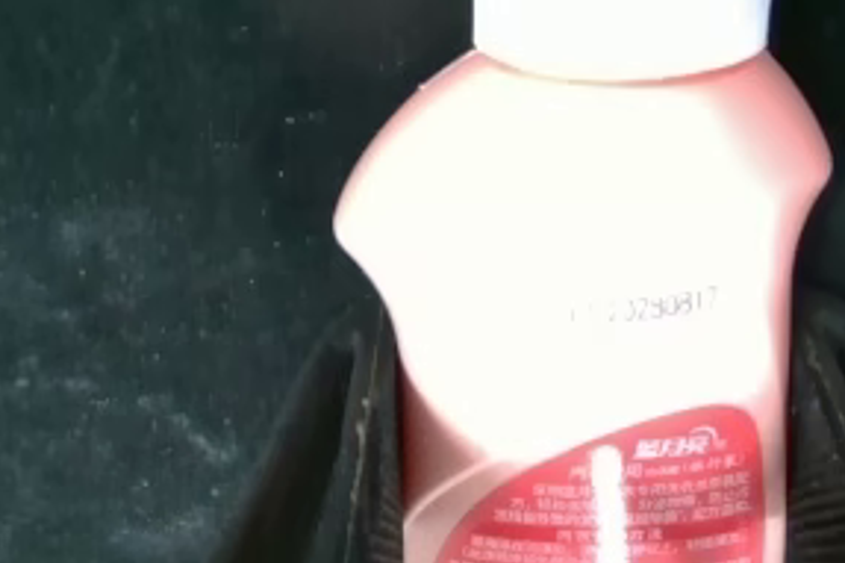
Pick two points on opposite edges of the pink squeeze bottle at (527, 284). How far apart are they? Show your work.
Real size ≈ 4.6 cm
Endpoints: (363, 266), (788, 313)
Size in pixels = √((788 - 363)² + (313 - 266)²) = 428 px
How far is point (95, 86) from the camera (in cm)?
10.8
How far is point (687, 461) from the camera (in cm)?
10.1
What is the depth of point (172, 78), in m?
0.107
